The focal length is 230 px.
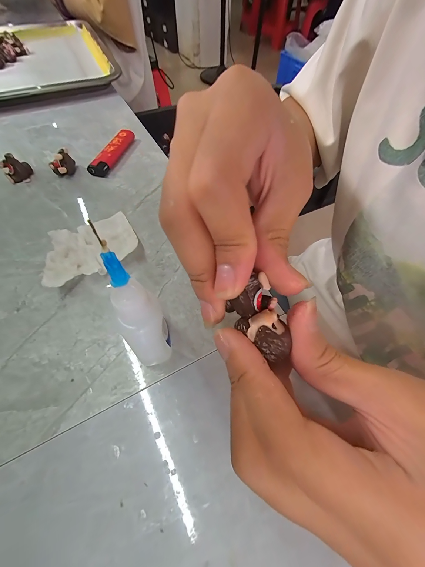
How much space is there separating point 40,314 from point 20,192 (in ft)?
0.484

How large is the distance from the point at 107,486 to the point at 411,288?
0.778 ft

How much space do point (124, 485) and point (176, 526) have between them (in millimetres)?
30

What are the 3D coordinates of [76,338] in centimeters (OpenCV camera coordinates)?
(-9.0, 3.6, 15.3)

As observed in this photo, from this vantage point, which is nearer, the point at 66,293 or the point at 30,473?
the point at 30,473

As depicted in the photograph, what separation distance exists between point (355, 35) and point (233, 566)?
0.328 m

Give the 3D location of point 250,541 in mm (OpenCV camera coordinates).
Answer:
(17, 116, 105)

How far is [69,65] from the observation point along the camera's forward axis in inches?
20.17

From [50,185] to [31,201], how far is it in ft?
0.089

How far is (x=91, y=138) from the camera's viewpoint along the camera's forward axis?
282mm

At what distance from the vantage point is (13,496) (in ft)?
0.369

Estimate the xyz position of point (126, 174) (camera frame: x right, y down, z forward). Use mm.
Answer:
(-91, -115, 245)

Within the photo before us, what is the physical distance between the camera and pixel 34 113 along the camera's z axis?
316mm

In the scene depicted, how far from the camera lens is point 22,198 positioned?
22.3 centimetres

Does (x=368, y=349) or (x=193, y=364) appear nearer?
(x=193, y=364)

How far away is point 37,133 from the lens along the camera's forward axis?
288 mm

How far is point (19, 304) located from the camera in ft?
0.544

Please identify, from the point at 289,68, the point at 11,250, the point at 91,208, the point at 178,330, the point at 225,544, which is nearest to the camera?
the point at 225,544

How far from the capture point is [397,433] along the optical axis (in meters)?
0.079

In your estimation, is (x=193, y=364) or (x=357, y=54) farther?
(x=357, y=54)

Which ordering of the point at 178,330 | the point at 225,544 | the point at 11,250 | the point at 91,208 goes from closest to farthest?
the point at 225,544 → the point at 178,330 → the point at 11,250 → the point at 91,208

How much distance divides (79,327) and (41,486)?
0.082 meters

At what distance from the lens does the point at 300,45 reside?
1.442 meters
